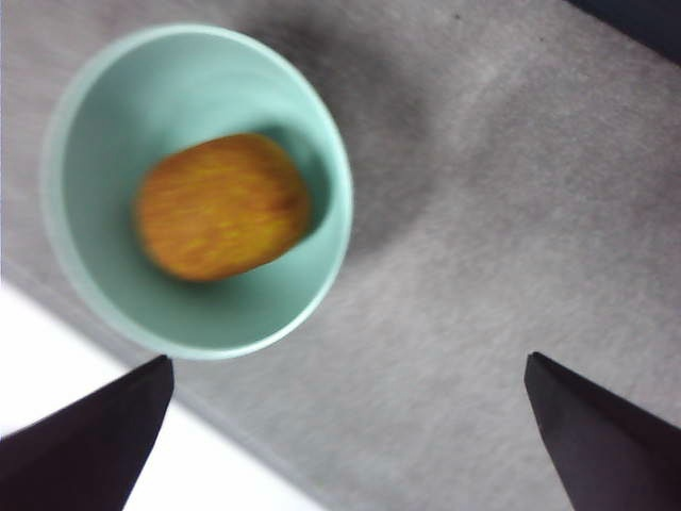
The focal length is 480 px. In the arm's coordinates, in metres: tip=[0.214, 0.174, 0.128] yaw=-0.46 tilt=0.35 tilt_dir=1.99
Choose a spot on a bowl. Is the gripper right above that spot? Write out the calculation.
Bowl: at (97, 106)
Going straight down, the gripper lands at: (410, 286)
Error right in the image ≈ -0.117 m
Error up in the image ≈ 0.075 m
Image right, in the arm's axes = (cos(yaw), sin(yaw)) = (cos(-0.46), sin(-0.46)) = (0.896, -0.444)
Image up, in the arm's axes = (-sin(yaw), cos(yaw)) = (0.444, 0.896)
Move = error right * image right + error up * image up = -0.117 * (0.896, -0.444) + 0.075 * (0.444, 0.896) = (-0.072, 0.119) m
Target = tip + move = (0.214, 0.174) + (-0.072, 0.119) = (0.142, 0.293) m
Distance to move = sqrt((-0.072)^2 + 0.119^2) = 0.139 m
Lined up (within 0.02 m)? 0.139 >= 0.02, so no
